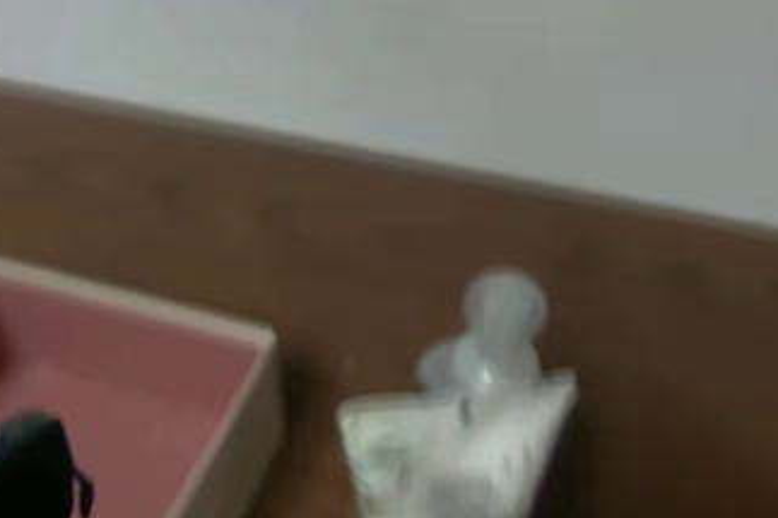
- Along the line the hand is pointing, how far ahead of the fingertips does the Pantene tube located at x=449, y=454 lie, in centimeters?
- 12.5 cm
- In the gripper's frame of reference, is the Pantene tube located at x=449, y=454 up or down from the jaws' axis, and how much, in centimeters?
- down: 11.1 cm
